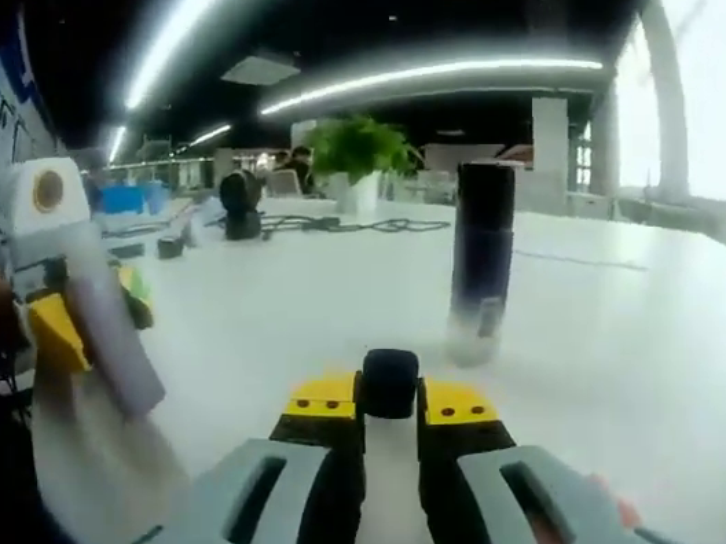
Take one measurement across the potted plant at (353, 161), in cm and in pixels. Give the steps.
Physical span ≈ 27.0 cm
Edges: (329, 182), (395, 128)
Apparent span = √((395 - 329)² + (182 - 128)²) = 85 px
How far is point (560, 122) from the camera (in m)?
4.426
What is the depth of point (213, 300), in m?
0.253
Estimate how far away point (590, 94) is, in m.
3.961
